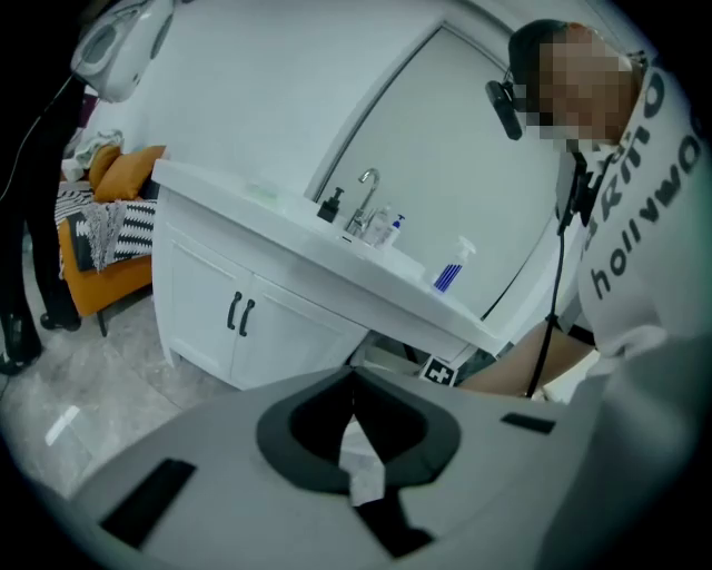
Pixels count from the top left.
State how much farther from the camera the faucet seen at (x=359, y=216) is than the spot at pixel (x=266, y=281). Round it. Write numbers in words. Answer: thirty-two centimetres
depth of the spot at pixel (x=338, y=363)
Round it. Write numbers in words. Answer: forty-three centimetres
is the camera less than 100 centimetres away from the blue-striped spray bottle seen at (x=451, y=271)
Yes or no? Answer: yes
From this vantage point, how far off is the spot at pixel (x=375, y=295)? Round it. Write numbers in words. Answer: thirty-four centimetres
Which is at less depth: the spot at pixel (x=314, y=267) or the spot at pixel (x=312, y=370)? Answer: the spot at pixel (x=314, y=267)
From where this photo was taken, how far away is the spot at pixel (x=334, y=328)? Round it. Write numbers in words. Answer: thirty-eight centimetres
